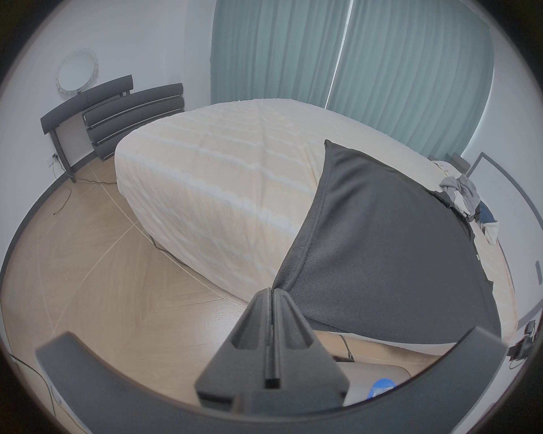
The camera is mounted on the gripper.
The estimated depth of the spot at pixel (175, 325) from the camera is 37.3 centimeters.
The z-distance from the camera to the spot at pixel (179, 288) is 45.6 centimeters.
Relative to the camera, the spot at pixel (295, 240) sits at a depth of 16.0 centimeters.
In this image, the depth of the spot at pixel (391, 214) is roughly 20.4 centimeters.
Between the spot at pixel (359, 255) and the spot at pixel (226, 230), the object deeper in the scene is the spot at pixel (226, 230).
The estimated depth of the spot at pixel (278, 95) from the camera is 142.2 centimeters.
